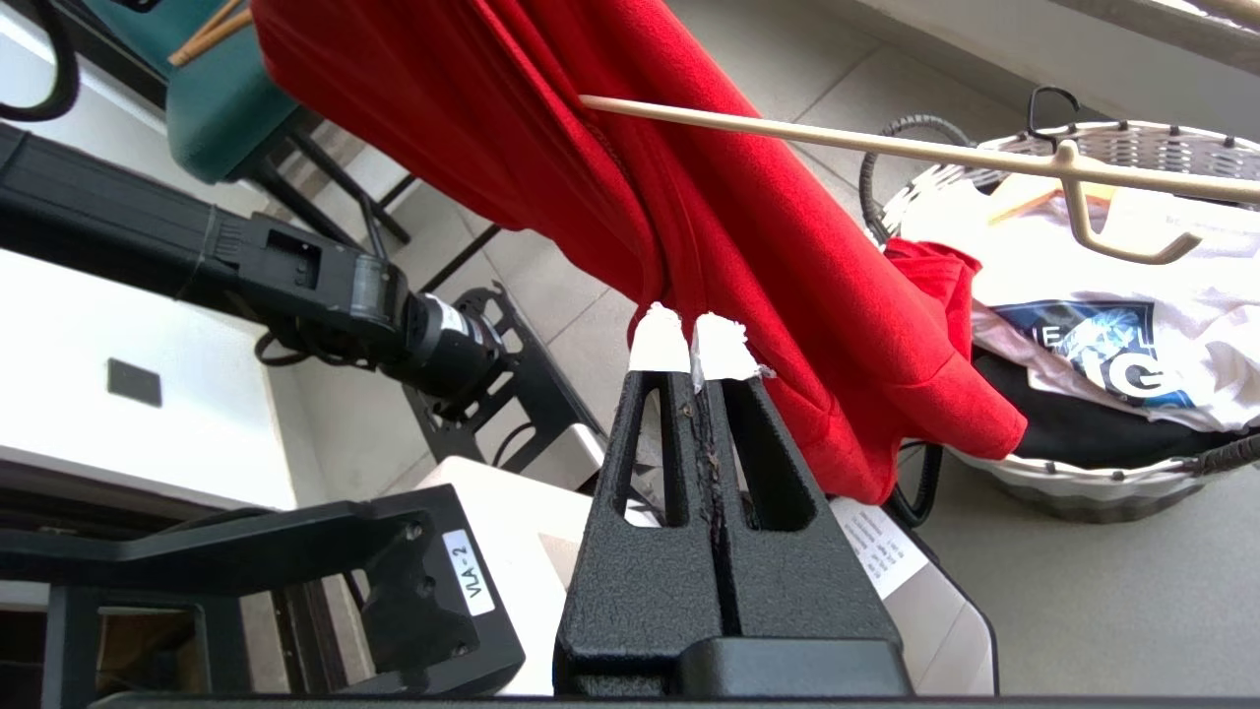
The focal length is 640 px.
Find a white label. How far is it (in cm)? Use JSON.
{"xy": [474, 587], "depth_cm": 26.3}
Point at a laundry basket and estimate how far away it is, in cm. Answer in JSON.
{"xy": [1078, 493], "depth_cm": 54.1}
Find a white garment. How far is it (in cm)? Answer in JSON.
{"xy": [1130, 336], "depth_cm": 52.4}
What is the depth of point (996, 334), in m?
0.574
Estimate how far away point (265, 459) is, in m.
1.356
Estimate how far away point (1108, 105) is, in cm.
84.2
